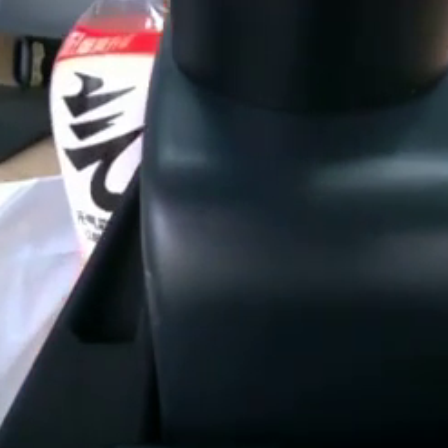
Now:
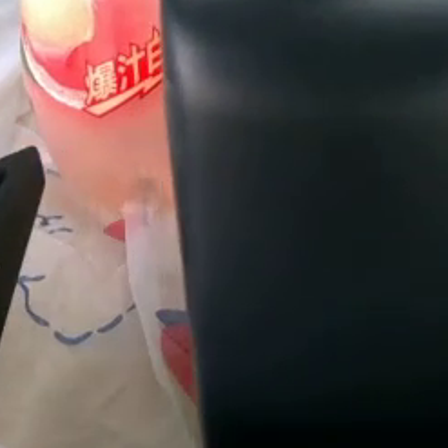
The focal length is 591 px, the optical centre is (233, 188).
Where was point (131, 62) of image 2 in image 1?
hidden
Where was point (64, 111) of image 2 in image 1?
hidden
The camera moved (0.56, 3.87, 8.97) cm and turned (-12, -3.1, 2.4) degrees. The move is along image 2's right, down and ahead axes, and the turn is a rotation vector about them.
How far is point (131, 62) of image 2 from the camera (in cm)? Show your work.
Match in image 1: hidden, so can't triangulate
Depth by eye ≈ 14.2 cm
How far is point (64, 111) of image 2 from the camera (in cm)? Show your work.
Match in image 1: hidden, so can't triangulate
Depth by eye ≈ 15.0 cm
